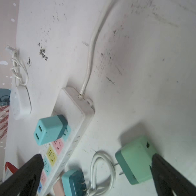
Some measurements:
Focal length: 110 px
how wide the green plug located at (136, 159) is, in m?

about 0.050 m

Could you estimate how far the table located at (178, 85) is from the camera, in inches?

about 5.0 in

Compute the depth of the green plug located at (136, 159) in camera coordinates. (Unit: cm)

about 13.5 cm

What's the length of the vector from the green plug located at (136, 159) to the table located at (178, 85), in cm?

about 9.6 cm

